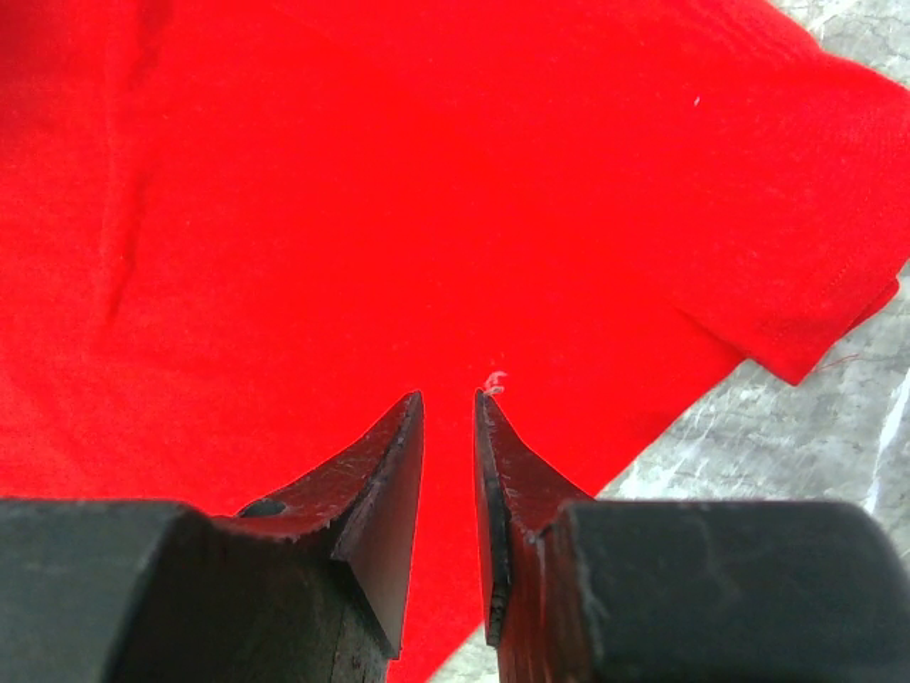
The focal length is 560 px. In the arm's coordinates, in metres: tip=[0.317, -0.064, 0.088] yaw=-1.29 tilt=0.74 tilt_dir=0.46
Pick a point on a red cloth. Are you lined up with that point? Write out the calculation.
Red cloth: at (289, 214)
Going straight down, the gripper lands at: (486, 356)
Error right in the picture ~ -0.082 m
Error up in the picture ~ 0.057 m
Picture right, in the arm's axes = (cos(yaw), sin(yaw)) = (cos(-1.29), sin(-1.29)) = (0.277, -0.961)
Picture up, in the arm's axes = (-sin(yaw), cos(yaw)) = (0.961, 0.277)
Move = error right * picture right + error up * picture up = -0.082 * (0.277, -0.961) + 0.057 * (0.961, 0.277) = (0.032, 0.095) m
New position = tip + move = (0.317, -0.064) + (0.032, 0.095) = (0.349, 0.031) m
Length of the move = sqrt(0.032**2 + 0.095**2) = 0.100 m
Lined up (within 0.02 m)? 0.100 >= 0.02, so no
